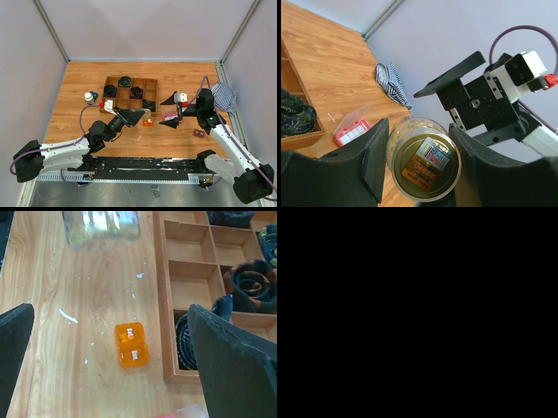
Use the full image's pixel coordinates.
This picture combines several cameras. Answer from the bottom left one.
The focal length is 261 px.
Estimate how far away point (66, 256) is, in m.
0.442
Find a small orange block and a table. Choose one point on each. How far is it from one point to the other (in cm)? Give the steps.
Small orange block: pixel (133, 344), depth ≈ 35.1 cm
Table: pixel (90, 385), depth ≈ 33.7 cm
Gap in the image plane ≈ 7.6 cm
Depth gap = 35.1 - 33.7 = 1.4 cm
Total distance = √(gap in the image plane² + depth gap²) = √(7.6² + 1.4²) = 7.7 cm
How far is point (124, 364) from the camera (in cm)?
33.7
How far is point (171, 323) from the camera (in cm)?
34.6
